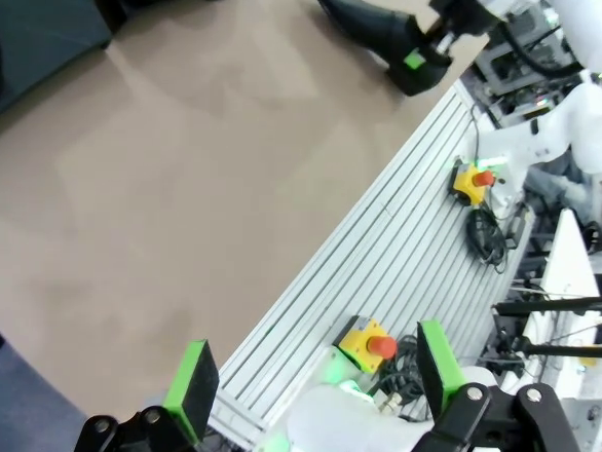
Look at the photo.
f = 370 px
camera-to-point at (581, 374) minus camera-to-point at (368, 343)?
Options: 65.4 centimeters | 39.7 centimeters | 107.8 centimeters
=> 39.7 centimeters
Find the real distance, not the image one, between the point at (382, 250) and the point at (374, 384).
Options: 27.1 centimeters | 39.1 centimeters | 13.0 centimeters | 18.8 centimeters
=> 27.1 centimeters
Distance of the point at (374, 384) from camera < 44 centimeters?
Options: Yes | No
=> No
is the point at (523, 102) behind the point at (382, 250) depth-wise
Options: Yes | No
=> Yes
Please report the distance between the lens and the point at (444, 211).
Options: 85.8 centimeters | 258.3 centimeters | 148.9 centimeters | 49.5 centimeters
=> 85.8 centimeters
